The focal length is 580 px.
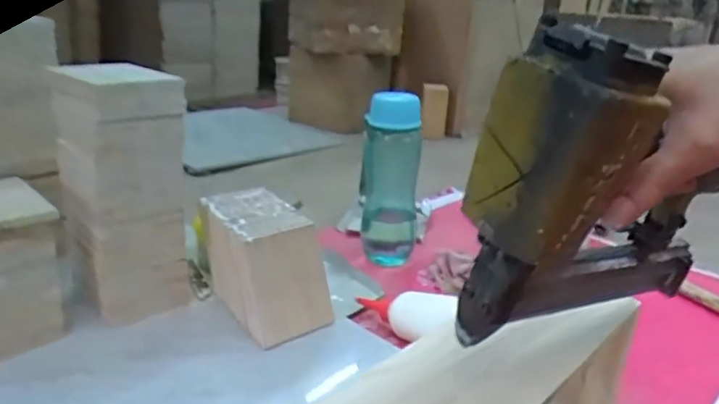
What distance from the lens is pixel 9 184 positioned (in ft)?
1.86

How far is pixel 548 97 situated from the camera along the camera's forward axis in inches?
9.73

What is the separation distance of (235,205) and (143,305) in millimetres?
143

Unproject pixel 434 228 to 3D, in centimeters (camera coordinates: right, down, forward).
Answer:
(12.0, 4.2, 93.3)

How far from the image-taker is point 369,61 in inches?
60.11

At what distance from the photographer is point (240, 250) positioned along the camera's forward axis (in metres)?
0.57

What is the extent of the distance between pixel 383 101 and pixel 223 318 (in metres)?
0.34

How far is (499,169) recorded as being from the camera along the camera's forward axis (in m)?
0.27

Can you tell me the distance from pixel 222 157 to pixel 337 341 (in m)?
0.73

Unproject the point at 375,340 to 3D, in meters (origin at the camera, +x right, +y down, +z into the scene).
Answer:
(0.016, 0.147, 0.615)

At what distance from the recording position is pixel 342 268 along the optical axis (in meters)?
0.77

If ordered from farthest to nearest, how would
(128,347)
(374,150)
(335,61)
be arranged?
(335,61) > (374,150) > (128,347)

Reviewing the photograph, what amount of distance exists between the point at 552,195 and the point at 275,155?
1083mm

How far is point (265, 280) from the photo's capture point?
0.59 meters

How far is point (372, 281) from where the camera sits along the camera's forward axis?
0.76 m

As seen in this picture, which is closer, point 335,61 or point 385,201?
point 385,201

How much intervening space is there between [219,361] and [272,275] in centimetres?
9.8

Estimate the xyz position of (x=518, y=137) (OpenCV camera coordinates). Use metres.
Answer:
(0.071, -0.029, 0.261)

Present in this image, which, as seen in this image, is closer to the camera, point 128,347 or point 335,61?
point 128,347

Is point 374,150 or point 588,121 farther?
point 374,150

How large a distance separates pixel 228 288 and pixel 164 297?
0.227ft

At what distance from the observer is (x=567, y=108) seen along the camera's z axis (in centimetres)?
24.1

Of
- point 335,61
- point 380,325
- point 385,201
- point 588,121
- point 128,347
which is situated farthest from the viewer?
point 335,61
